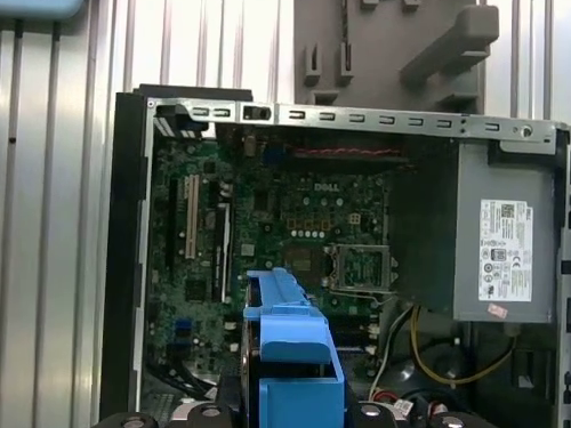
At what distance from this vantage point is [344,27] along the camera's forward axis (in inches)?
19.64

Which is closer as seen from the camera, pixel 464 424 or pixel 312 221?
pixel 464 424

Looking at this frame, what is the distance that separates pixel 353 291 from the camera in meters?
0.486

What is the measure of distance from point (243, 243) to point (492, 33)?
0.294 meters

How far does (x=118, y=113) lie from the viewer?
308 millimetres

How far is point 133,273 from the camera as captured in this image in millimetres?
310

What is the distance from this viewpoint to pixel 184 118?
325 millimetres

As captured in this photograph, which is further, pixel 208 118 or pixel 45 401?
pixel 45 401

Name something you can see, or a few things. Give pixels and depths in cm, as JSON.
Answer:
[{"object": "grey power supply", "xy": [501, 236], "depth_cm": 35.9}]

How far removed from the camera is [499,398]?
1.455ft

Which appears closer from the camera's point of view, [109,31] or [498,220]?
[498,220]

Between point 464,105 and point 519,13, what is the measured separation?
0.500 feet

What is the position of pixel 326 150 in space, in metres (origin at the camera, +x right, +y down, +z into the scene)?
(0.030, -0.048, 0.339)

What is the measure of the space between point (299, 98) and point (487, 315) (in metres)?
0.285

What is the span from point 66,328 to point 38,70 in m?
0.281

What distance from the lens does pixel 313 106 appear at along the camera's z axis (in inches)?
12.86

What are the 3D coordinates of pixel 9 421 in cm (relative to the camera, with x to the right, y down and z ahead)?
(-29.1, 22.0, 45.6)

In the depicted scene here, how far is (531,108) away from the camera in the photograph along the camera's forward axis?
0.539m
